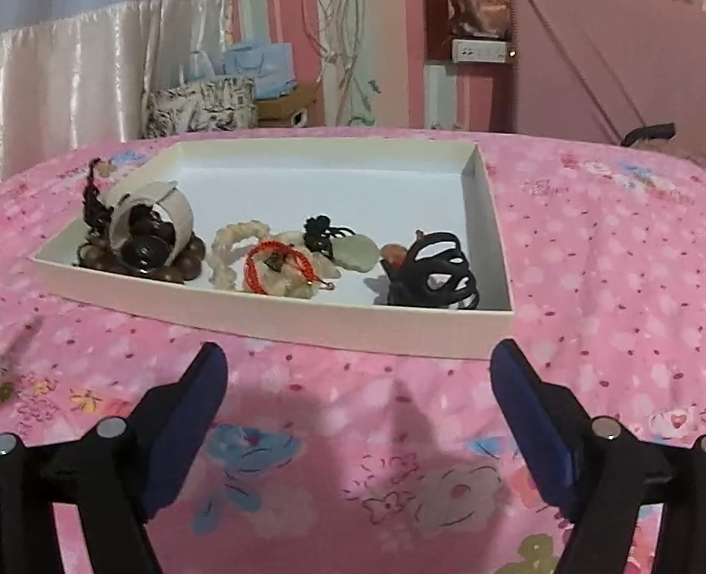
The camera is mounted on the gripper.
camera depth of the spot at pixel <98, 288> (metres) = 0.235
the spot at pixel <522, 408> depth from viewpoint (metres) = 0.091
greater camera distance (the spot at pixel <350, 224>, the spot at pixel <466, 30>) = spot at pixel <466, 30>
